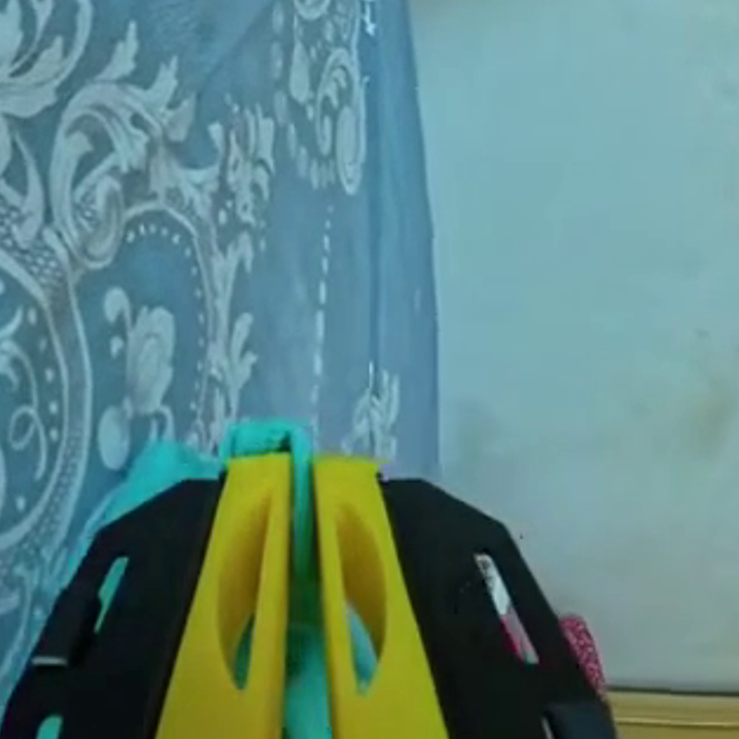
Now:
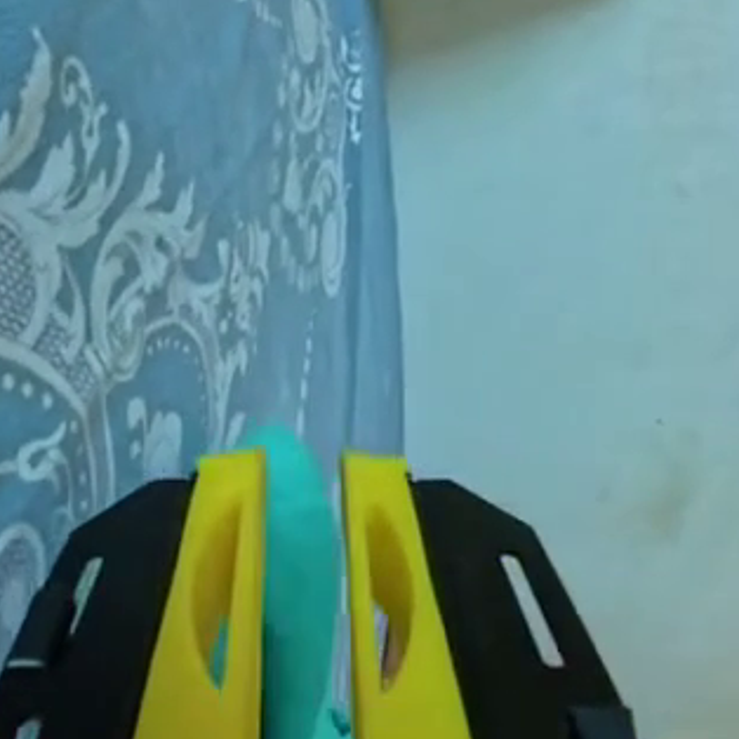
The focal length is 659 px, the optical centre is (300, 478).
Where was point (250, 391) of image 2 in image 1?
[258, 290]
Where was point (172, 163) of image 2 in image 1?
[148, 35]
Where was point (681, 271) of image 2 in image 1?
[722, 173]
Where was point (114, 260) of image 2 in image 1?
[78, 134]
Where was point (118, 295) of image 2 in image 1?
[85, 173]
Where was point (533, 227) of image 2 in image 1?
[565, 125]
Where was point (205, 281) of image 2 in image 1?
[196, 165]
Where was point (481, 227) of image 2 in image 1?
[510, 126]
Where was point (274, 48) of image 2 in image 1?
out of view
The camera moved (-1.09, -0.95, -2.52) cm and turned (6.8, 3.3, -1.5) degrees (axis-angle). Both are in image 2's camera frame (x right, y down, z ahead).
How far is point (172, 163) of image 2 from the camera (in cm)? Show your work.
Match in image 1: (148, 35)
Lens distortion: too large to triangulate
Estimated depth ≈ 22.4 cm
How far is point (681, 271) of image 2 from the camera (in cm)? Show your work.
Match in image 1: (722, 173)
Lens distortion: too large to triangulate
Estimated depth ≈ 79.7 cm
